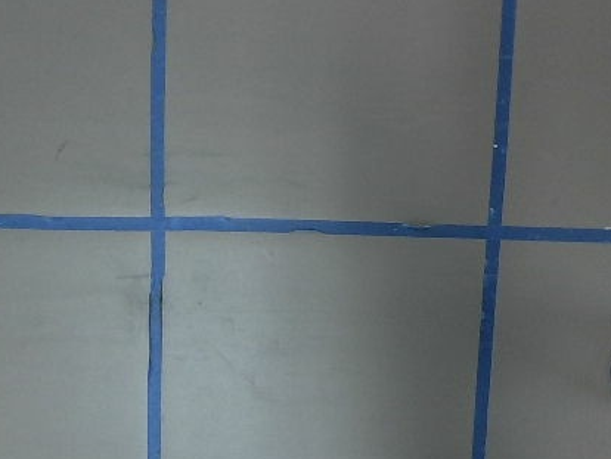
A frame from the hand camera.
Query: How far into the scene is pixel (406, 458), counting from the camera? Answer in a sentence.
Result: From where the picture was taken, pixel (406, 458) is about 50.7 centimeters away.
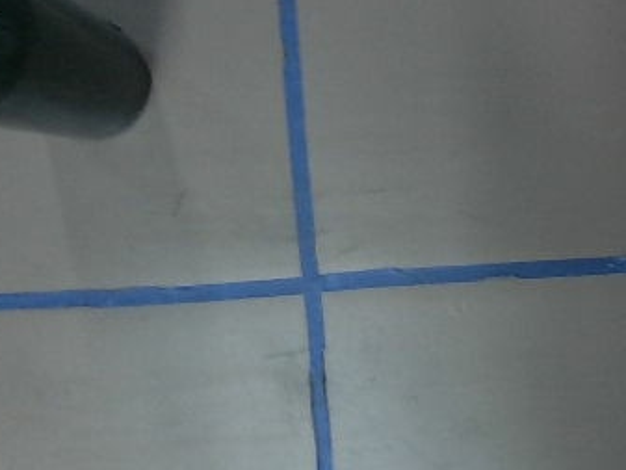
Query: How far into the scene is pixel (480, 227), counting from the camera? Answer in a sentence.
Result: From where the picture was taken, pixel (480, 227) is about 48.0 centimeters away.
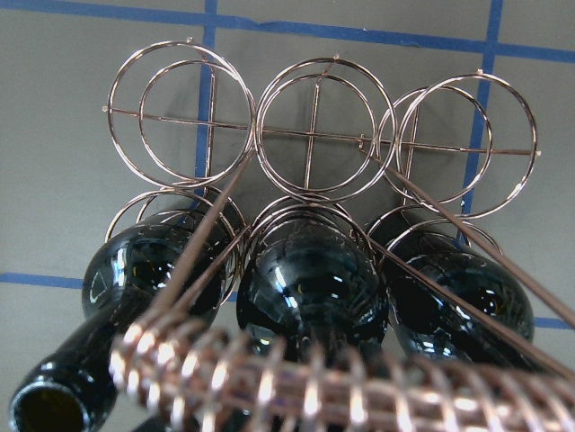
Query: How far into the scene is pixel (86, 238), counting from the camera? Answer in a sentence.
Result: From where the picture was taken, pixel (86, 238) is about 37.7 centimeters away.
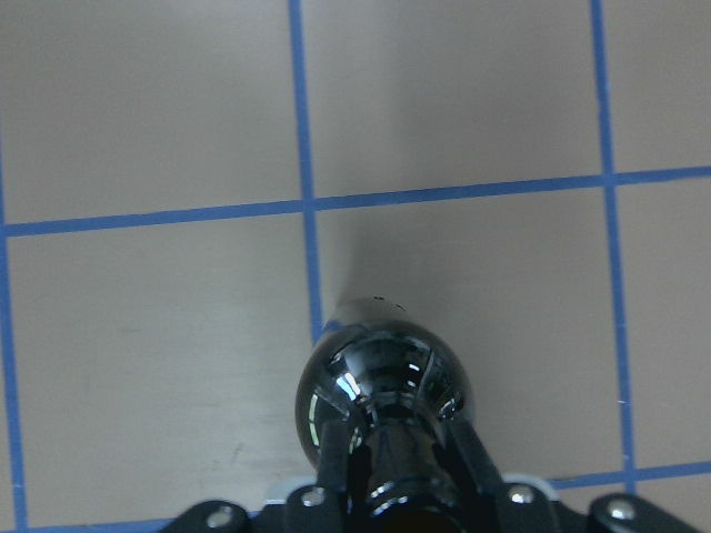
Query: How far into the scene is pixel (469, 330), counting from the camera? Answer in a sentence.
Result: From where the picture was taken, pixel (469, 330) is about 41.5 centimeters away.
